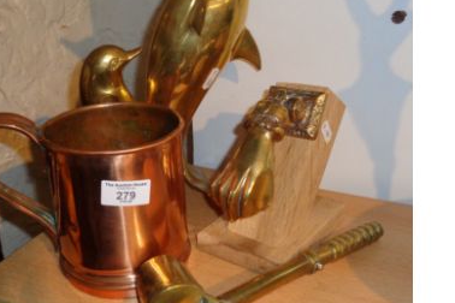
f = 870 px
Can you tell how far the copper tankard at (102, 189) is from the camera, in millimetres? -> About 631 millimetres
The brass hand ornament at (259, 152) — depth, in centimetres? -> About 67.3 centimetres
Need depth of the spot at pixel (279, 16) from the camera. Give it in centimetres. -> About 79.7 centimetres
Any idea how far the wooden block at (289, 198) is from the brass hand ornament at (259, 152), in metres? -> About 0.050 metres
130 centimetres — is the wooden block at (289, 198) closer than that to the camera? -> Yes
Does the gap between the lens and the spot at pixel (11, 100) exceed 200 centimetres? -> No
